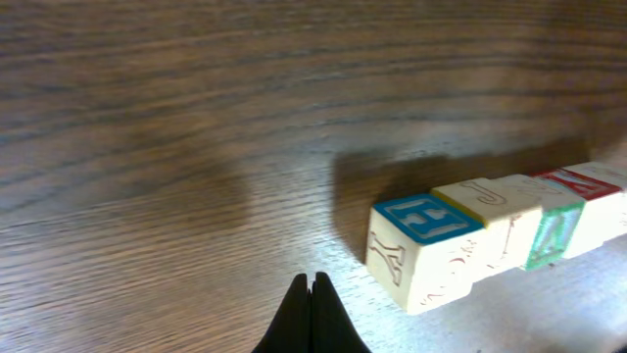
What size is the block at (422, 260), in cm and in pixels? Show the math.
Actual size ≈ 4.6 cm
Endpoints: (416, 313), (431, 195)
Apparent size = sqrt((431 - 416)^2 + (313 - 195)^2) = 119 px
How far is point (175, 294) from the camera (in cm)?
10.6
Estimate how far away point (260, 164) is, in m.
0.102
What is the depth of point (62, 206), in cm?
8.3
